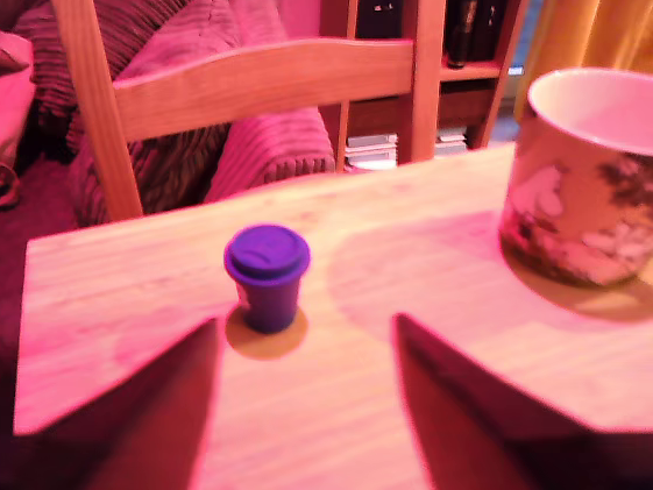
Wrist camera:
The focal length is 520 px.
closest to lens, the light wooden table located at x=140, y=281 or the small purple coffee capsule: The small purple coffee capsule
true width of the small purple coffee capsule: 3.1 centimeters
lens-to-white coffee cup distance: 21.8 centimeters
